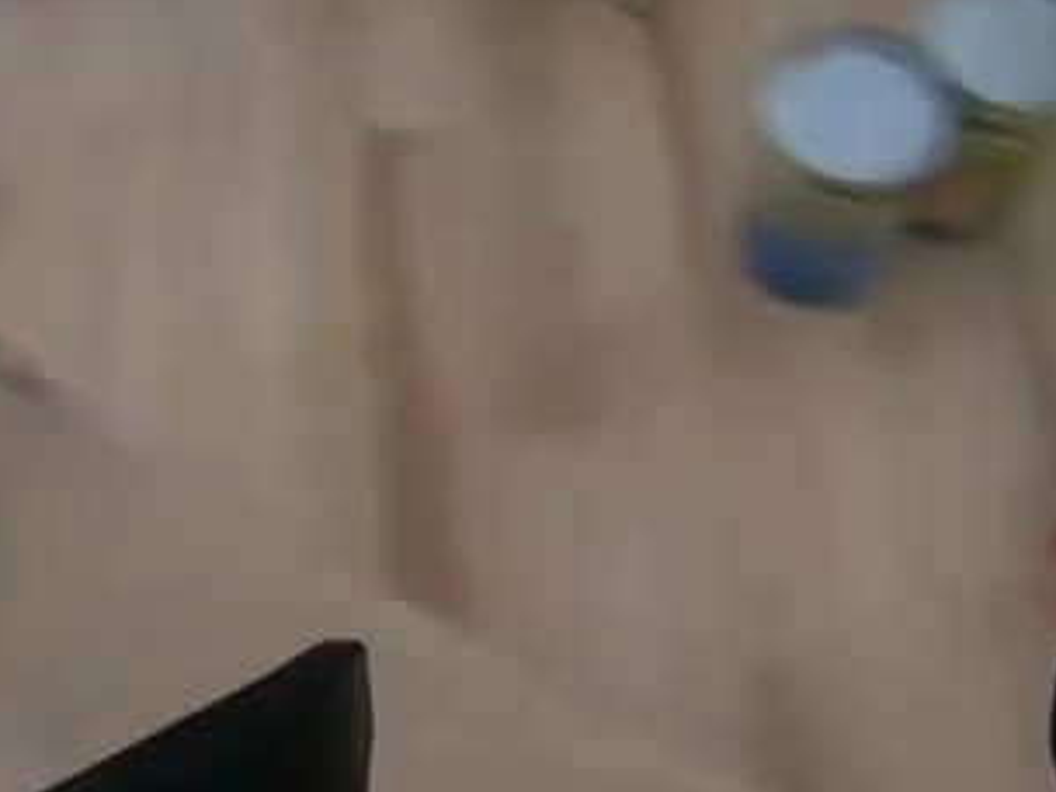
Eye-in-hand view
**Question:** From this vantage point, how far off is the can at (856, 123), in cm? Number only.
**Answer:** 41.0

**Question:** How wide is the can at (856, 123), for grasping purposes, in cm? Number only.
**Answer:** 6.7

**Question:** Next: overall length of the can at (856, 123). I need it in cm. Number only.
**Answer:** 10.7

